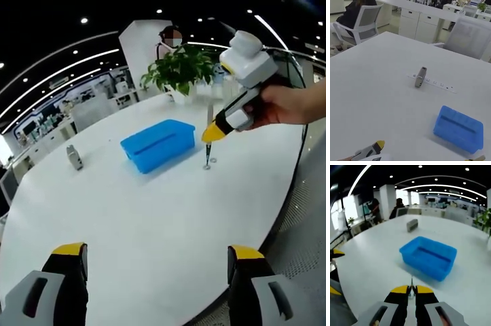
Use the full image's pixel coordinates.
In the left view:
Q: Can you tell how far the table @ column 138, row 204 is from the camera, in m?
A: Around 0.255 meters.
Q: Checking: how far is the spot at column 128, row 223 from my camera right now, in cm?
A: The depth is 22.6 centimeters.
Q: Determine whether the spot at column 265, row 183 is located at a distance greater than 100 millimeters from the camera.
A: Yes
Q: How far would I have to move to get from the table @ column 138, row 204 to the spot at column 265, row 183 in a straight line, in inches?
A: About 9.6 inches apart.
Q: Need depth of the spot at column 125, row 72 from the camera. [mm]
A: It's 4449 millimeters away.
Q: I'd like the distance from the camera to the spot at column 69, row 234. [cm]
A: It's 22.5 centimeters away.
